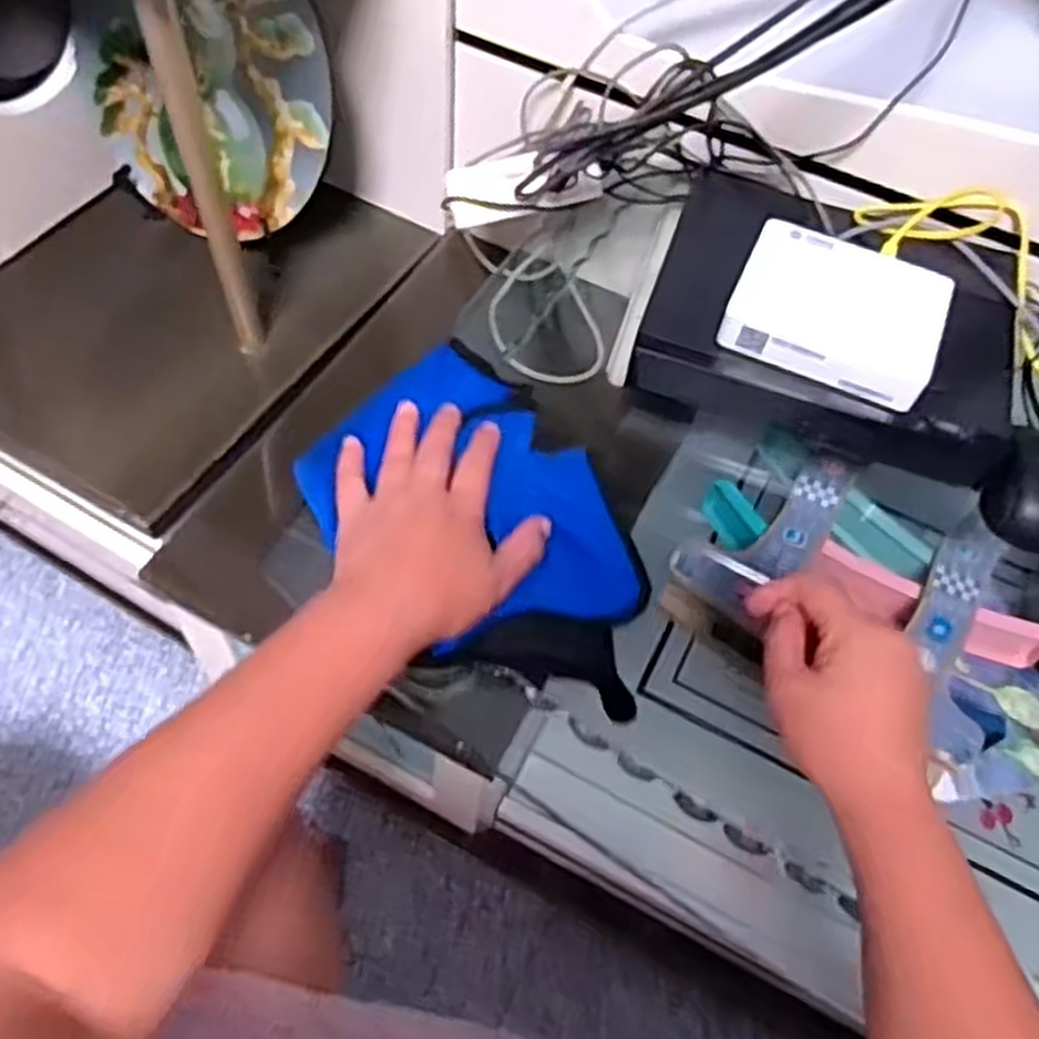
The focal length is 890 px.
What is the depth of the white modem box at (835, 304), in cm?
61.3
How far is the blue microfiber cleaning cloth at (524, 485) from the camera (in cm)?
54.7
